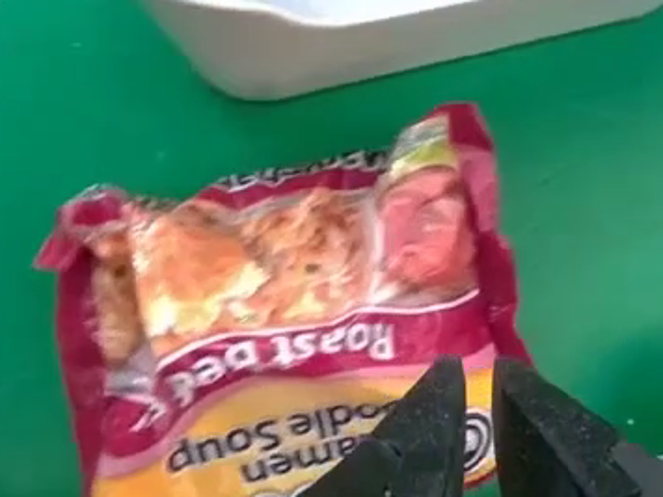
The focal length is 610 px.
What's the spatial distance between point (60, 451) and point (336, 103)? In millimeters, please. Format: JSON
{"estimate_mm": 132}
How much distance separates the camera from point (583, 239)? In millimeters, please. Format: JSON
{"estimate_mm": 198}
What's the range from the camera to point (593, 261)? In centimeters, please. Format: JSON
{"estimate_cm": 19.7}
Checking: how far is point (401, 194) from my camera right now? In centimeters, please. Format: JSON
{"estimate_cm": 15.5}
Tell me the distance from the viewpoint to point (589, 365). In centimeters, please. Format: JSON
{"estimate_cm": 19.5}
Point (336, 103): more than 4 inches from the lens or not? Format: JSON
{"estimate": true}
